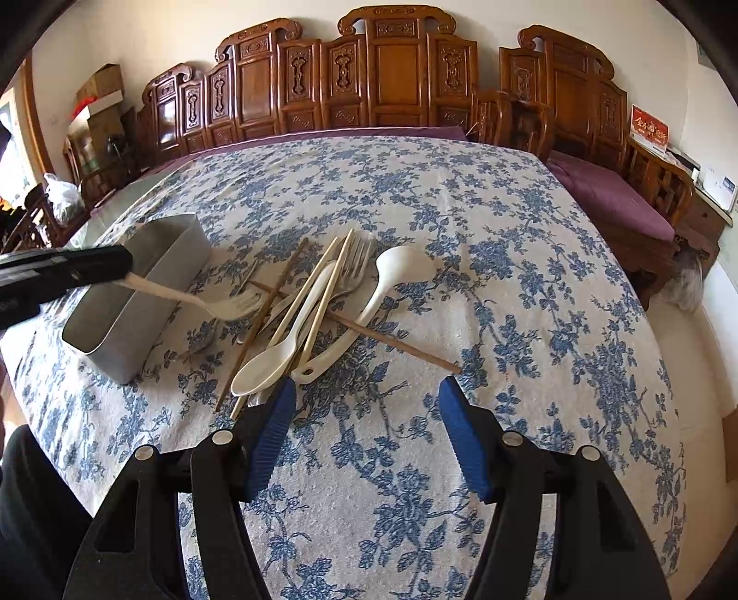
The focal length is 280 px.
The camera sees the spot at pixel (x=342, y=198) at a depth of 36.6 cm.
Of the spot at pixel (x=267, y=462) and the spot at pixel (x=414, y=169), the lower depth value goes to the spot at pixel (x=267, y=462).
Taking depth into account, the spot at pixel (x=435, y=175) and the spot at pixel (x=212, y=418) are 44.1 cm apart.
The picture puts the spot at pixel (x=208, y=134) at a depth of 118.6 cm.
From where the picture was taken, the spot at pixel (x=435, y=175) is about 41.2 cm away.
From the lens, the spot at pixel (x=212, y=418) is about 17.7 cm away.
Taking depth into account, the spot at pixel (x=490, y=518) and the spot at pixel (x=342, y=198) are 38.4 cm apart.
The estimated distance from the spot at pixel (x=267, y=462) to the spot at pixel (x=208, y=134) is 175.1 cm.
